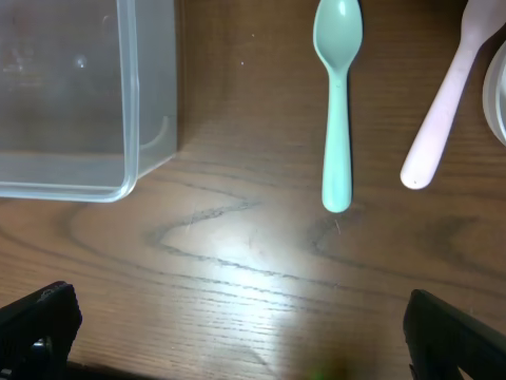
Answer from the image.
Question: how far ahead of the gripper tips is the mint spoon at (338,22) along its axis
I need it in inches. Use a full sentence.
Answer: Ignoring sideways offset, the mint spoon at (338,22) is ahead of the fingertips along the gripper's pointing direction by 7.3 inches.

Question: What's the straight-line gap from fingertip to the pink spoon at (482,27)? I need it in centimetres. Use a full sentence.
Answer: The distance separating the pink spoon at (482,27) from the fingertips is 24.2 centimetres.

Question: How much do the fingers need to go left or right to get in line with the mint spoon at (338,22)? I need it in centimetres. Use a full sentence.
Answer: To line the gripper up with the mint spoon at (338,22), it needs to move 6.8 centimetres to the right.

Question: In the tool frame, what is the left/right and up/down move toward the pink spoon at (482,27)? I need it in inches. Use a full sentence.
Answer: The sideways and vertical offset from the gripper's axis to the pink spoon at (482,27) is 6.2 inches to the right and 2.9 inches up.

